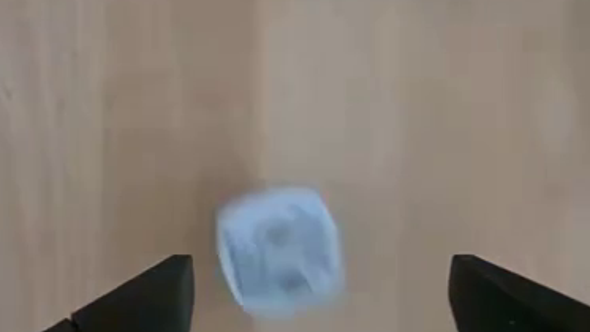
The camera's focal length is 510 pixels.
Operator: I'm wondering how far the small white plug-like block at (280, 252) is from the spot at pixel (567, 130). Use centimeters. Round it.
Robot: 11 centimeters
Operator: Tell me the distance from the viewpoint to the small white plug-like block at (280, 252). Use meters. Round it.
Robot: 0.11 meters
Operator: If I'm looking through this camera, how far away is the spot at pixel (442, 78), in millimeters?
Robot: 163 millimeters
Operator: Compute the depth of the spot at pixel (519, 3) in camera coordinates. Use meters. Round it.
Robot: 0.17 meters
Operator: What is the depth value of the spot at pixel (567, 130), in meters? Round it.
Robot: 0.17 meters
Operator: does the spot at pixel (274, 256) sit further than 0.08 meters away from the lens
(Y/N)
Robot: Y
